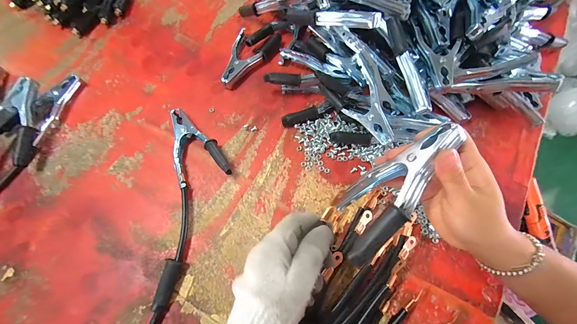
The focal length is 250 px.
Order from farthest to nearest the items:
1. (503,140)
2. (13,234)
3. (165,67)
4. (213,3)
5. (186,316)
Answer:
(213,3)
(165,67)
(503,140)
(13,234)
(186,316)

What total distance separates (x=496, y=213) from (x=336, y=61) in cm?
31.1

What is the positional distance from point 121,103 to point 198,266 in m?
0.32

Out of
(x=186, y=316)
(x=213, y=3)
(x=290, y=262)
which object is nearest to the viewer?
(x=290, y=262)

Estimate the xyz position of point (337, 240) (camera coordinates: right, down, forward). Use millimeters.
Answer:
(69, 111, 347)

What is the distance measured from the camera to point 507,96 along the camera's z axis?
0.39 m

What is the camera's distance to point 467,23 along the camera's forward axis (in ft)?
1.22

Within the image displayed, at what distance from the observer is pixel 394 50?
364mm

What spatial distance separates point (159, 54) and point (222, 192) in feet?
1.05

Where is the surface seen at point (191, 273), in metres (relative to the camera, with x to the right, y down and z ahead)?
(-0.131, 0.150, 0.330)

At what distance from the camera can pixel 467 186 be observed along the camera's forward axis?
0.21 meters

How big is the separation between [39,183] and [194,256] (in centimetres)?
27.8

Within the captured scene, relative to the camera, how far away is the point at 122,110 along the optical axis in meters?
0.43

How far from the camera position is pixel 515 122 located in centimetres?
40.9

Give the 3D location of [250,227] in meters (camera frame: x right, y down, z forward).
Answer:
(-0.054, 0.094, 0.353)

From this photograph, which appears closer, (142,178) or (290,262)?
(290,262)

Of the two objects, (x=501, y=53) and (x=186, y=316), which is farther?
(x=501, y=53)

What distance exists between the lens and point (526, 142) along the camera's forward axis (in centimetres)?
40.3

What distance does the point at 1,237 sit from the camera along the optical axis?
0.35 meters

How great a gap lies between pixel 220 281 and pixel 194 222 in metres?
0.09

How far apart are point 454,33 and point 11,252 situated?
71.9 cm

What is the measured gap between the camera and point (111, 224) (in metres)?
0.36

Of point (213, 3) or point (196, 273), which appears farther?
point (213, 3)
